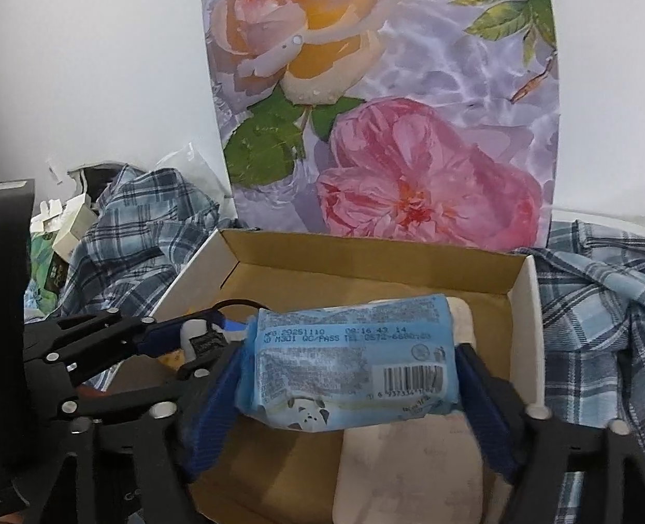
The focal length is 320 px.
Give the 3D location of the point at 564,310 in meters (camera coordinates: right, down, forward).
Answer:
(0.149, 0.030, 0.154)

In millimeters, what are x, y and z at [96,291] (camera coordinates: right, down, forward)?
(-269, 34, 306)

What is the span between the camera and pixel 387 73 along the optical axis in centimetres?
18.8

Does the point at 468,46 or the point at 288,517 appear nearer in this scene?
the point at 288,517

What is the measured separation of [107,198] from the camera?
16.32 inches

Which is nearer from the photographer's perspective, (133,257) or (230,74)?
(230,74)

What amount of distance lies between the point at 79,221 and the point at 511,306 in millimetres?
489

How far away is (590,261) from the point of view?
155mm

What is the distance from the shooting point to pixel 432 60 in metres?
0.17

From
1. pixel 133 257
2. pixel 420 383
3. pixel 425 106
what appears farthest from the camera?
pixel 133 257

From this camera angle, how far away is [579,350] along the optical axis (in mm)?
139

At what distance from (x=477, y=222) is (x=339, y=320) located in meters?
0.16

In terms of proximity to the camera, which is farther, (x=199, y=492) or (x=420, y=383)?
(x=199, y=492)

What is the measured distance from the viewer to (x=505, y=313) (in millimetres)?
178

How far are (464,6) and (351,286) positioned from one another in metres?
0.21

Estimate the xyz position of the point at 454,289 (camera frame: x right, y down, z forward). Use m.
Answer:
(0.088, 0.019, 0.200)

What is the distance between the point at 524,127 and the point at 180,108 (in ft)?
1.26

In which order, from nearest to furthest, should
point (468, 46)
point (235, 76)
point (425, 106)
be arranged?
point (468, 46), point (425, 106), point (235, 76)

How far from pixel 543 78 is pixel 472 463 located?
0.22 meters

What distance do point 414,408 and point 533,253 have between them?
164 mm

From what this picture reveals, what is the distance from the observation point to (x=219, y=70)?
0.25 meters

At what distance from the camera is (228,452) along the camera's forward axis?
0.529 feet

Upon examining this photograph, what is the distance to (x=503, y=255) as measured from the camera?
0.17m
